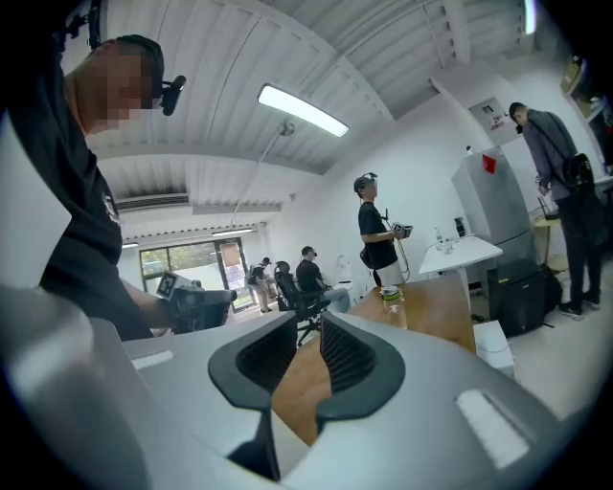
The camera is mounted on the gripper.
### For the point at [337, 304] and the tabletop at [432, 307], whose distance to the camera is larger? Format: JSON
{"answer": "point at [337, 304]"}

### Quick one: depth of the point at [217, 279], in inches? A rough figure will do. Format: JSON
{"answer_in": 169}

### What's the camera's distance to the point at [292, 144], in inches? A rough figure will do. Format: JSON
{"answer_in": 84}

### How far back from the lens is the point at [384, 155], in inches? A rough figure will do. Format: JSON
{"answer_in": 77}

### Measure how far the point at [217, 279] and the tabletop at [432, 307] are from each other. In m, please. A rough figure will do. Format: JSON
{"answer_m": 5.32}

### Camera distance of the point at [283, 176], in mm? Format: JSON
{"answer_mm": 2939}

